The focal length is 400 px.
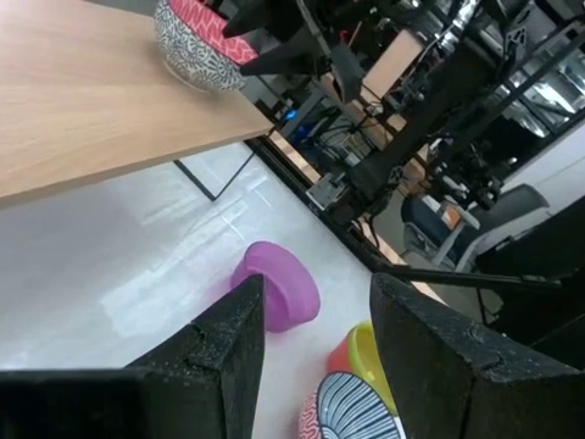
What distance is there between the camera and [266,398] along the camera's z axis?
16.43 inches

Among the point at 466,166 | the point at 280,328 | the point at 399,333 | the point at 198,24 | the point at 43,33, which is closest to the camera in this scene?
the point at 399,333

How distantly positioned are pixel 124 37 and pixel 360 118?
195.5cm

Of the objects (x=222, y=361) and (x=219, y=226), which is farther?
(x=219, y=226)

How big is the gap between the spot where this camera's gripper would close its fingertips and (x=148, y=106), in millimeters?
287

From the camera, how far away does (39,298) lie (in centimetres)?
32.2

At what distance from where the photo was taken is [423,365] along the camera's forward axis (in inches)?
2.96

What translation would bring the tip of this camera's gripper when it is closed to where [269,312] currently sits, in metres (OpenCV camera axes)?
(-0.035, 0.093, 0.367)

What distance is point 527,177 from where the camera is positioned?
14.860ft

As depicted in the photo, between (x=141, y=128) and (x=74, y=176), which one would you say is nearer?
(x=74, y=176)

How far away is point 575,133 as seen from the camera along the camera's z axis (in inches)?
169.78

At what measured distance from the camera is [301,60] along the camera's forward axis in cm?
37.4

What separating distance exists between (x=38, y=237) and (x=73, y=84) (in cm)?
15.7

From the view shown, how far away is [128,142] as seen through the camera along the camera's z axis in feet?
0.931

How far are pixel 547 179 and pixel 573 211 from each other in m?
0.489

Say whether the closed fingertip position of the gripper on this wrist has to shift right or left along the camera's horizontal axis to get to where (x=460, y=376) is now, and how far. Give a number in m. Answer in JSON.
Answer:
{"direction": "right", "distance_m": 0.020}

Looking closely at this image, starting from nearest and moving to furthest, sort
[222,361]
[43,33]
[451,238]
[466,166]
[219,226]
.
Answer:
[222,361], [43,33], [219,226], [466,166], [451,238]

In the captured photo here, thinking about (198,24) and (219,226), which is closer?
(198,24)

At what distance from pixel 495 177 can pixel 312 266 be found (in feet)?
7.386

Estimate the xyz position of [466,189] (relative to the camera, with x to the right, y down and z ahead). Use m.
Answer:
(1.118, -0.192, 2.573)

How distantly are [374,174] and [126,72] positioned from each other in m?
0.507

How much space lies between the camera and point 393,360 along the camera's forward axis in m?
0.089

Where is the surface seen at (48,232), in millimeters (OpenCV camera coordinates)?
(-234, 12, 370)

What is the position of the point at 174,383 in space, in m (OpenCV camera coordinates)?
(-0.012, 0.017, 0.040)

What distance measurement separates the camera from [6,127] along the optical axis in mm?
215

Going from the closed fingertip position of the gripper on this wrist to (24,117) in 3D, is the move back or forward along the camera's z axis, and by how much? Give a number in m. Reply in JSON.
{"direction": "forward", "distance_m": 0.119}

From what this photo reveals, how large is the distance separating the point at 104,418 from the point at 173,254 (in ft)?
1.477
